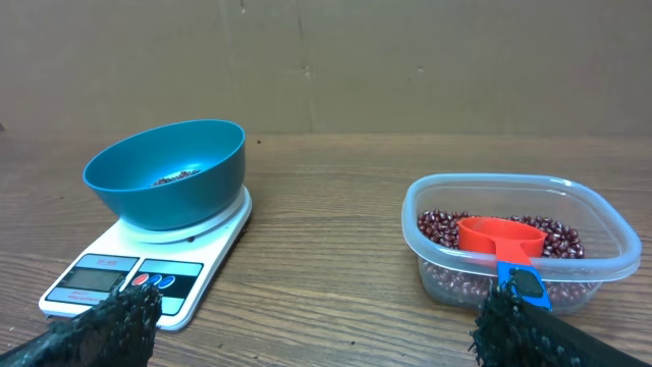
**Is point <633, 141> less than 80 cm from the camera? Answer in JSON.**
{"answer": true}

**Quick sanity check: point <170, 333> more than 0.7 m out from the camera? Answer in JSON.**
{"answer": false}

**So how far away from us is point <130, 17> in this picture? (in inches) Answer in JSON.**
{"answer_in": 24}

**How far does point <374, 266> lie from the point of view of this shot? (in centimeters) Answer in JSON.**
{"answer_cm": 33}

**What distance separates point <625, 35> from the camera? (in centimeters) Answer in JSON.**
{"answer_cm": 46}

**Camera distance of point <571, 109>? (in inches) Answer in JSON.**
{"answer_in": 20}

